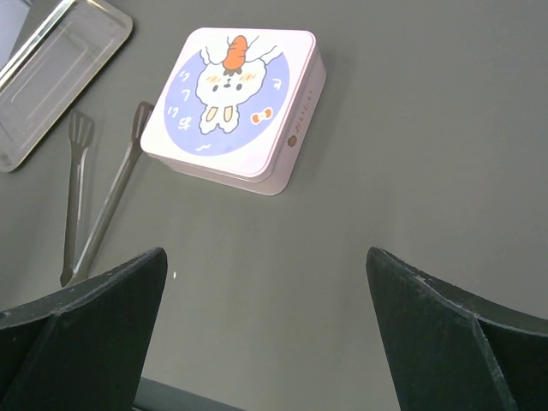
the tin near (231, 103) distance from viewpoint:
366 mm
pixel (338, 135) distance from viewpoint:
380 mm
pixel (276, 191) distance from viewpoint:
380 mm
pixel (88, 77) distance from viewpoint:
566 mm
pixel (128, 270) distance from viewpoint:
110 mm
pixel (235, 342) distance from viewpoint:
352 mm
